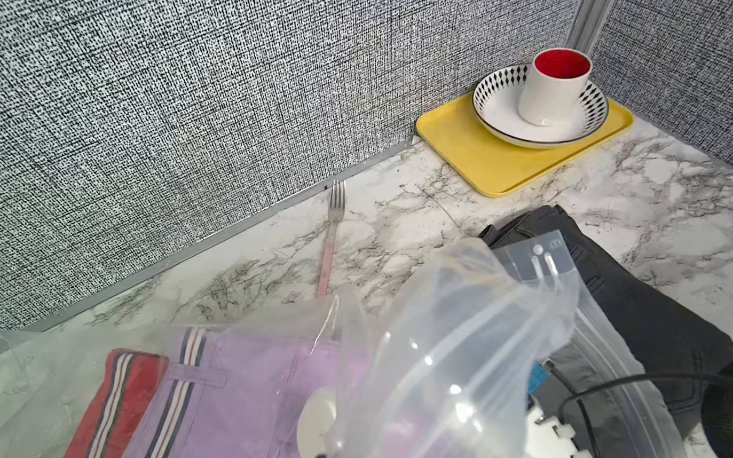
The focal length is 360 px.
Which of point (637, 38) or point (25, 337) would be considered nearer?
point (25, 337)

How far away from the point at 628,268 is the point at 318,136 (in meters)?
0.459

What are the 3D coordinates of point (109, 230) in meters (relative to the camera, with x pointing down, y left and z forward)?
(0.002, 0.368, 0.473)

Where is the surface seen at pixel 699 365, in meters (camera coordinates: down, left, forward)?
(0.129, -0.328, 0.384)

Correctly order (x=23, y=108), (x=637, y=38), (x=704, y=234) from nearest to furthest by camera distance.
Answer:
(x=23, y=108) < (x=704, y=234) < (x=637, y=38)

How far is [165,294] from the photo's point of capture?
47.8 cm

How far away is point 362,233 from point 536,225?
0.744ft

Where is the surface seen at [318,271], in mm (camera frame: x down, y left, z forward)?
(58, 68, 496)

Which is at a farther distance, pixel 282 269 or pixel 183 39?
pixel 282 269

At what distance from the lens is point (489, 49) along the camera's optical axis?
0.682 m

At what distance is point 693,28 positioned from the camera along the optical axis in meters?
0.639

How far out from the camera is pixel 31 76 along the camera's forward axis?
34.9 cm

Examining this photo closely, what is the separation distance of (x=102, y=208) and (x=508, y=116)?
0.651 metres

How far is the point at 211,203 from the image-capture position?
0.539 m

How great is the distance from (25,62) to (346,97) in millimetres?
392

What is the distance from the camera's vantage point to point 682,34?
65.4 cm

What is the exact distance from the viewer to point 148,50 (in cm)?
39.8

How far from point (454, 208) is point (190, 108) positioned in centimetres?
39.1

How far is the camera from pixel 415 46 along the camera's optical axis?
597 mm

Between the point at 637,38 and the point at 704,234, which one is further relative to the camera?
the point at 637,38

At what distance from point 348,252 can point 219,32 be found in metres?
0.304

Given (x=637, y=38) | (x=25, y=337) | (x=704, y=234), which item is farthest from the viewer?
(x=637, y=38)

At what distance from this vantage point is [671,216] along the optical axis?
0.544 meters
